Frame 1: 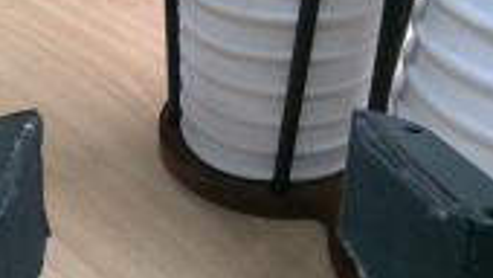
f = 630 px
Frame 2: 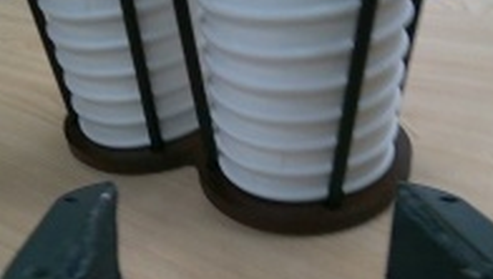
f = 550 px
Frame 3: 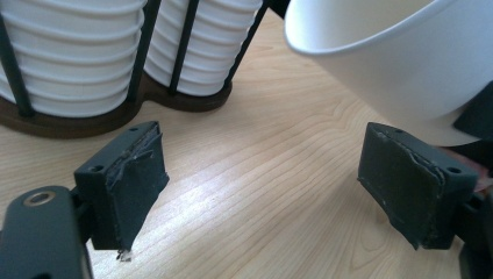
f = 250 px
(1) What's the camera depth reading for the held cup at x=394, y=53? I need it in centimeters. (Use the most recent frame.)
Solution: 8.3
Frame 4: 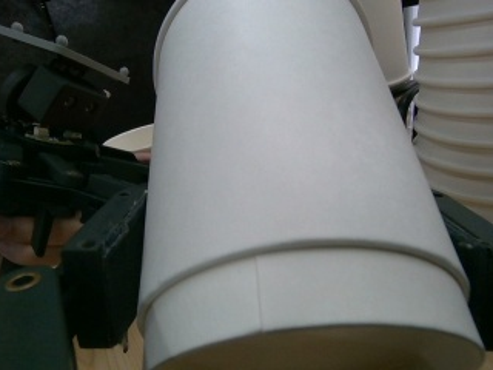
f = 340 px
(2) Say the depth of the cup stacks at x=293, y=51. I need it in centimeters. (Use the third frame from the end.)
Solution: 20.6
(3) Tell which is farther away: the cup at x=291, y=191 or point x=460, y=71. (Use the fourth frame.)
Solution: point x=460, y=71
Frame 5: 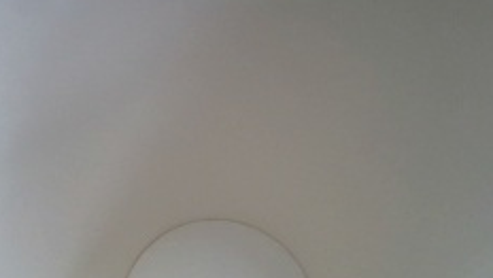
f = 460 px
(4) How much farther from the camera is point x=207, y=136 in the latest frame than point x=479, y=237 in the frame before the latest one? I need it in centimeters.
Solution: 6.6
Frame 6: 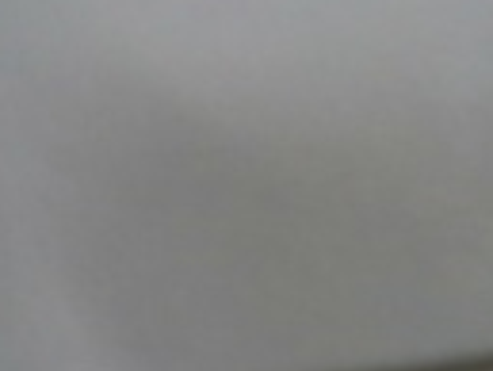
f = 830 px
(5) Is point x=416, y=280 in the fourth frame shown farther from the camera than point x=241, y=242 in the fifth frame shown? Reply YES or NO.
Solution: NO
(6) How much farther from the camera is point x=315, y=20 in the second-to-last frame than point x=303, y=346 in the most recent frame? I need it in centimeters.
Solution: 4.4
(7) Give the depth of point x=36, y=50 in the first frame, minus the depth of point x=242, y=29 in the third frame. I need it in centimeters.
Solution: 16.3
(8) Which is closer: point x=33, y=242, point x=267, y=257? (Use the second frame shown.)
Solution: point x=33, y=242
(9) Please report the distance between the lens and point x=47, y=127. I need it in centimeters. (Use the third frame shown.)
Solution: 15.7
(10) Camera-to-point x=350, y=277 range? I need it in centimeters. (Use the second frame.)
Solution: 22.7
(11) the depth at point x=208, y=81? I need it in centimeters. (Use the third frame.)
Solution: 22.9
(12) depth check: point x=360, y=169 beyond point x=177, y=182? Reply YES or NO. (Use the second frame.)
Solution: NO
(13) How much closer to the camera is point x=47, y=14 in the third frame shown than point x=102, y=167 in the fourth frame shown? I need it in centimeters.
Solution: 9.3
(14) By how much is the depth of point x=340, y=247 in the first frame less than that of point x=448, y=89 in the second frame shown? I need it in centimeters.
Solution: 9.0
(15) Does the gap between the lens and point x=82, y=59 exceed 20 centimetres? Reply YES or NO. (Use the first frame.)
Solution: YES
